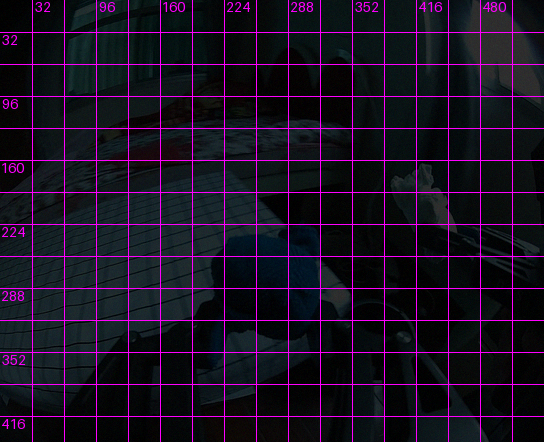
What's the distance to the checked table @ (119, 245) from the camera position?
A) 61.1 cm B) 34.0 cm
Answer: B
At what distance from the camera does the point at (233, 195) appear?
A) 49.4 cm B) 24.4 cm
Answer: A
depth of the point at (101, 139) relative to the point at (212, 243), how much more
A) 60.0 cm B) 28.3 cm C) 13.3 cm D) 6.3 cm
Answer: A
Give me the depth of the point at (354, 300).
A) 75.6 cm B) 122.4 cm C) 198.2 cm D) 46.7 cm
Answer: A
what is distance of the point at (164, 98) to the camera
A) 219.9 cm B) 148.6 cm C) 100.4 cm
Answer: B
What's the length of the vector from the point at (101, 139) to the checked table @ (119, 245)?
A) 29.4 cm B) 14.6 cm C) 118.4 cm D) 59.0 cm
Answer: C
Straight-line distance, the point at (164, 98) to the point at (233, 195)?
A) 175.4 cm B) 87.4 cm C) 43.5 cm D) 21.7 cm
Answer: A
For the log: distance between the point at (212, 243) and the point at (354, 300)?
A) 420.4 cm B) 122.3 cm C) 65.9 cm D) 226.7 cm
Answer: C
